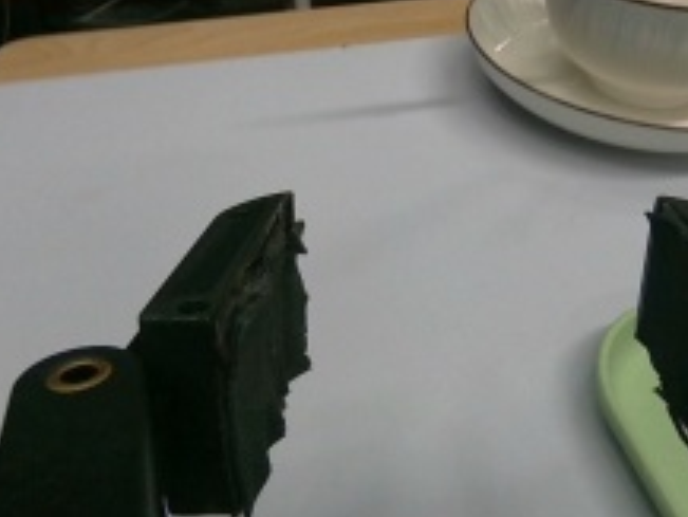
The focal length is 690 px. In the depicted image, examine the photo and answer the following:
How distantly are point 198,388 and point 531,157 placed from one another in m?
0.257

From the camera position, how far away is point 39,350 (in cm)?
23.7

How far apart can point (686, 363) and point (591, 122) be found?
0.207 meters

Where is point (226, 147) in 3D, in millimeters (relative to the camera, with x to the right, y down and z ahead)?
(-52, -50, 316)

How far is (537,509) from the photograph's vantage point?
18.8cm

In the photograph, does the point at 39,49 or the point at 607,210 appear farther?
the point at 39,49

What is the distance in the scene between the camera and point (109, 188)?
29.7 centimetres

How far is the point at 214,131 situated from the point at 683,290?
26.7 cm

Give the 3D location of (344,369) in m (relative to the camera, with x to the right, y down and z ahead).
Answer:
(0.001, 0.036, 0.225)

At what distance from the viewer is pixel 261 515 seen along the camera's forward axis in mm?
192

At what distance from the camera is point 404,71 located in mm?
364

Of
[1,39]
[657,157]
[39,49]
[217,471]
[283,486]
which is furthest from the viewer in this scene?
[1,39]

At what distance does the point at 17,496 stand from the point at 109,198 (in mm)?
249

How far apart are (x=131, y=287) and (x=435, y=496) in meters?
0.132

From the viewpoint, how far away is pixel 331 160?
12.12 inches

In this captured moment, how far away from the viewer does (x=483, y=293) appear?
24.7cm

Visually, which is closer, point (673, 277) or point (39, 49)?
point (673, 277)

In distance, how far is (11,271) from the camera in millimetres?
264

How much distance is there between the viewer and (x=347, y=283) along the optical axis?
0.253 meters

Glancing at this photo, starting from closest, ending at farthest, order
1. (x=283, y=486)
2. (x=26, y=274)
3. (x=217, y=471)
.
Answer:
(x=217, y=471) < (x=283, y=486) < (x=26, y=274)

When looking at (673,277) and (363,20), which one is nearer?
(673,277)

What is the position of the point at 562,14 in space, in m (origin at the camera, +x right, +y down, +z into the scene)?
(0.098, -0.109, 0.295)

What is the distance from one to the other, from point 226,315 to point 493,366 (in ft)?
0.526
